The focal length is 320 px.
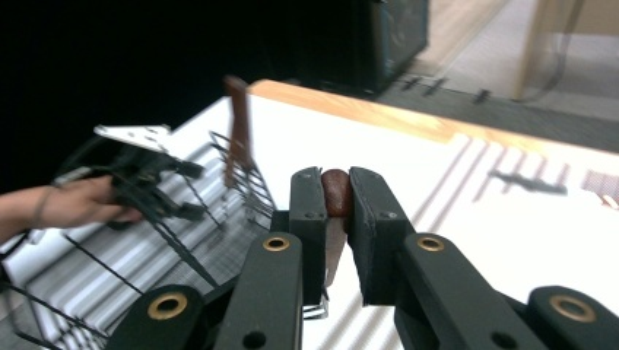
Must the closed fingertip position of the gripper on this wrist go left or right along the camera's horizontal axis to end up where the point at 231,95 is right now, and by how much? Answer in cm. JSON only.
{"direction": "left", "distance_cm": 6.6}

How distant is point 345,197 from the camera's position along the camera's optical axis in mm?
96

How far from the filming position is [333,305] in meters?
0.317

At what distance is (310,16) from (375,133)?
131.6 cm

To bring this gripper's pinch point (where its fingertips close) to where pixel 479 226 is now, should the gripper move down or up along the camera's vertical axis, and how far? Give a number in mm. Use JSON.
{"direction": "down", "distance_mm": 42}

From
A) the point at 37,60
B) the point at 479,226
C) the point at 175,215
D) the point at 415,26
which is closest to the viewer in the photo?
the point at 479,226

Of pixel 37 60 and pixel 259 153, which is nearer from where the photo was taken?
pixel 259 153

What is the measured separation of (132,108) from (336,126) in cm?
94.8

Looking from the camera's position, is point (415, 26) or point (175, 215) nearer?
point (175, 215)

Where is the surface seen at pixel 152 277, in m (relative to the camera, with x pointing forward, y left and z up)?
(0.391, 0.193, -0.127)

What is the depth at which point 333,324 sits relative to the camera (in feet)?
0.993

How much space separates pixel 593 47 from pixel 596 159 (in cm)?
194.0

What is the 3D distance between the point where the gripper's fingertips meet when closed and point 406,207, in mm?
295

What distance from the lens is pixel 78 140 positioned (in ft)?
3.469

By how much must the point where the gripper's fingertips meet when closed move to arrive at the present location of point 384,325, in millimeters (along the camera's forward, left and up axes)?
(179, -62, -131)

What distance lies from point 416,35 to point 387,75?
0.388m

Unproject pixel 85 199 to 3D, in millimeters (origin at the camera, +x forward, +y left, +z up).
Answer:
(391, 277, -29)

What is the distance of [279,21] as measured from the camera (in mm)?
1664

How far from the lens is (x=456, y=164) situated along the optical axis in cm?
41.8

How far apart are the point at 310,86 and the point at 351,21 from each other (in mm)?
467

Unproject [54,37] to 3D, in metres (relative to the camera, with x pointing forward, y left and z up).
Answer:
(0.932, 0.751, 0.411)

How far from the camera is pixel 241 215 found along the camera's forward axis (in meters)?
0.428

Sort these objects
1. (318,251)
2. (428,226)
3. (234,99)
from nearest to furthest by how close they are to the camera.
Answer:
(318,251) < (234,99) < (428,226)

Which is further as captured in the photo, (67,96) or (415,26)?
(415,26)

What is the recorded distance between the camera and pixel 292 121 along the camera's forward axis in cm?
57.6

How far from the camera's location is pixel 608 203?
1.077 ft

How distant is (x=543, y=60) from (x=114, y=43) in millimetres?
2070
